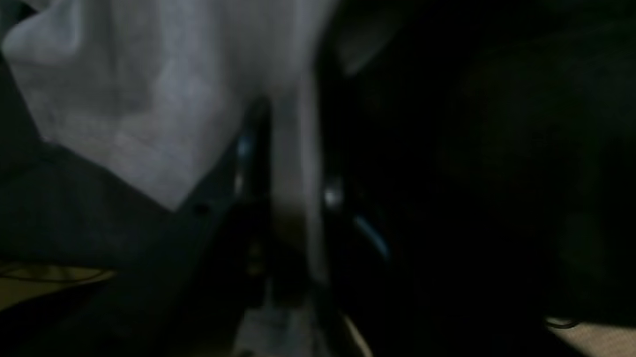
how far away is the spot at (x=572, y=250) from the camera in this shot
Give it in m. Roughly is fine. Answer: 0.09m
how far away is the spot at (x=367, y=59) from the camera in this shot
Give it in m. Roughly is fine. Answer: 0.10m
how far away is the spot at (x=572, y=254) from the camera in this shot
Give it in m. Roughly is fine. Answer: 0.09m
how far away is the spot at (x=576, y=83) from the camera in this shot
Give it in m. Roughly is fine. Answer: 0.08m
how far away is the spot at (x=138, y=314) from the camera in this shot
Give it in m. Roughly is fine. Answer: 0.06m
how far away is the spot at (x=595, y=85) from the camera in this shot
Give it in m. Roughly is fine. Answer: 0.08m
